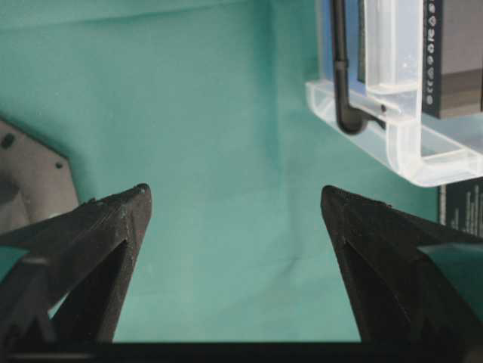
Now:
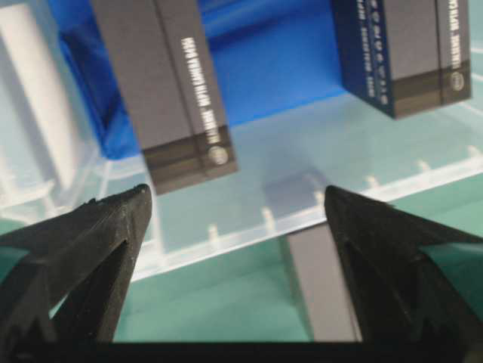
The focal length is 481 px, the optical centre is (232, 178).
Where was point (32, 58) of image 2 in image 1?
out of view
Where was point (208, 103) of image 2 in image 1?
out of view
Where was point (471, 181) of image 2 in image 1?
out of view
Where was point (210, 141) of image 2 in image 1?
out of view
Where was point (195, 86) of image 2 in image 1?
out of view
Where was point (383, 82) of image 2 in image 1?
out of view
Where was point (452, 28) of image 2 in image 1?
out of view
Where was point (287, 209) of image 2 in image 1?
out of view
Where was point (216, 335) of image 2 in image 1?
hidden
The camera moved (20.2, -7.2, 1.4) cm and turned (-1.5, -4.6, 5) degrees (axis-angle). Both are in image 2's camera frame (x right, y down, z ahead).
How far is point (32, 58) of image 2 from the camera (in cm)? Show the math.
Same point in image 1: out of view, so can't triangulate
Estimated depth ≈ 25.4 cm
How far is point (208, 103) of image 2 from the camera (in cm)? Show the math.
Same point in image 1: out of view, so can't triangulate
Estimated depth ≈ 27.4 cm
